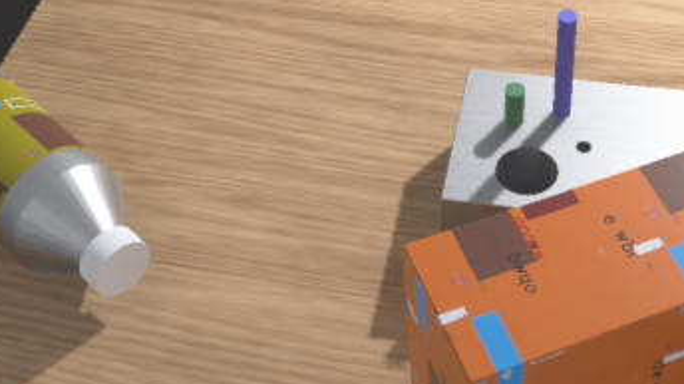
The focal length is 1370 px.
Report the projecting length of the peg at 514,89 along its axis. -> 22 mm.
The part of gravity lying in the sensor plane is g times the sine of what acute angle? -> 40°.
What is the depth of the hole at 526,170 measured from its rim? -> 27 mm.
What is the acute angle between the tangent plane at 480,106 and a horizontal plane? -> 0°.
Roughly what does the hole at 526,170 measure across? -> 30 mm.
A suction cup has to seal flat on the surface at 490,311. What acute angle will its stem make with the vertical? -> 0°.
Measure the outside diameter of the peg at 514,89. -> 10 mm.
